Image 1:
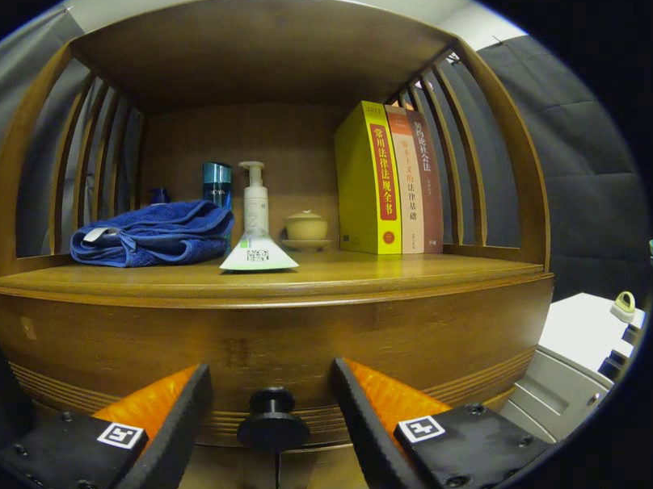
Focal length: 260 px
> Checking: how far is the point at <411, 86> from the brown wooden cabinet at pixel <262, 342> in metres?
That's roughly 0.533 meters.
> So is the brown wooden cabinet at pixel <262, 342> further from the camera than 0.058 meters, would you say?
yes
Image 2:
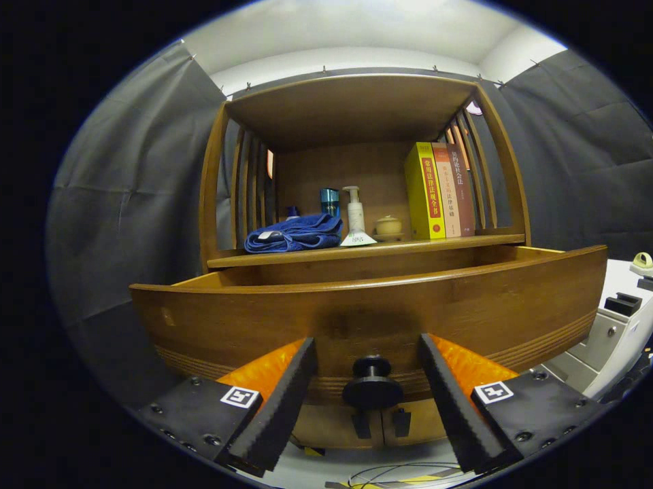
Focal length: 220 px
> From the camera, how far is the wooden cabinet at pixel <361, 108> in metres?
The depth is 0.427 meters.
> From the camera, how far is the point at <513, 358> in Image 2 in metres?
Its depth is about 0.120 meters.
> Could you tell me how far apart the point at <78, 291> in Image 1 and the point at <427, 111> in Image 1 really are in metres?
It comes to 0.556 meters.
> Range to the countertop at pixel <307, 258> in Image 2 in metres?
The camera is 0.330 meters from the countertop at pixel <307, 258> in Image 2.
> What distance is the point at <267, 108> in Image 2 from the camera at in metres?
Looks like 0.406 meters.
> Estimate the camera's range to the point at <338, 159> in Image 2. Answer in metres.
Looks like 0.664 meters.
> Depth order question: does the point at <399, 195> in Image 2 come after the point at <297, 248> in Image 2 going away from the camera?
yes
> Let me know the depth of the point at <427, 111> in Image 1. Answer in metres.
0.405 meters, roughly.
